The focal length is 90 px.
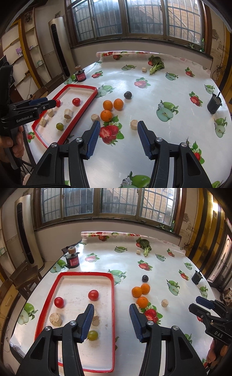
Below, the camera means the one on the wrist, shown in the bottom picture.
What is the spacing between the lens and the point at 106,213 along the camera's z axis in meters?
1.070

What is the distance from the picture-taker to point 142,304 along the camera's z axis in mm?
241

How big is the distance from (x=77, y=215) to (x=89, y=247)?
1.168 meters

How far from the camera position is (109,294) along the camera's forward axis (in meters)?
0.285

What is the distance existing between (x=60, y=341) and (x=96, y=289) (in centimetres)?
20.4

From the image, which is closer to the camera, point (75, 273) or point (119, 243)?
point (75, 273)

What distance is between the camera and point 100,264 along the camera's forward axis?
401 millimetres

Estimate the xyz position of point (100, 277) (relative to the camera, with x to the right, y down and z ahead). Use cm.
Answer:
(-3.8, -1.8, 32.4)

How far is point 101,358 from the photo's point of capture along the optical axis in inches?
5.99

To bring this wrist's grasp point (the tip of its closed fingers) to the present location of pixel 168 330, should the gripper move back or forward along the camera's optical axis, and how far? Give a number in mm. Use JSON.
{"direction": "back", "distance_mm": 65}

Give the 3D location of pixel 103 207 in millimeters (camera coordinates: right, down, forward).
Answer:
(-125, -1208, 1042)

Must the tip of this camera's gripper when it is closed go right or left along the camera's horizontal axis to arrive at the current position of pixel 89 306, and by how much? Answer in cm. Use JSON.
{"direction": "left", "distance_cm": 2.8}

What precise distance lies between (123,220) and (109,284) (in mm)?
1151

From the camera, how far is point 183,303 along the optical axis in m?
0.266

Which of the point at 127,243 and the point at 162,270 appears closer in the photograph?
the point at 162,270

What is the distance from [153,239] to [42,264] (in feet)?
6.864

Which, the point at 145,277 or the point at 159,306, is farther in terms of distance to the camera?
the point at 145,277

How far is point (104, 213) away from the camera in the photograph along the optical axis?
1074 millimetres

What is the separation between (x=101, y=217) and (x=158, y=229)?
2.810 ft

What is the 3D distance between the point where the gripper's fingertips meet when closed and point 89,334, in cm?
10.7

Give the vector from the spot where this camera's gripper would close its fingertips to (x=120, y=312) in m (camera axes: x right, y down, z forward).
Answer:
(0.026, 0.050, 0.115)

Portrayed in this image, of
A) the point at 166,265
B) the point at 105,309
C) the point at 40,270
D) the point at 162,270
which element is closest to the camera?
the point at 105,309

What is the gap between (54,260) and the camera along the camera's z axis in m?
1.672

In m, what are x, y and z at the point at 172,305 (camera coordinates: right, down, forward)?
(0.225, 0.082, 0.264)

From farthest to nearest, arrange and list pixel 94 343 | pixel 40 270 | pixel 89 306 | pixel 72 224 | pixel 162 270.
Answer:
pixel 40 270 → pixel 72 224 → pixel 162 270 → pixel 94 343 → pixel 89 306

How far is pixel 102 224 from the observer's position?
3.631ft

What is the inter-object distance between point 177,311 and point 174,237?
54.00 inches
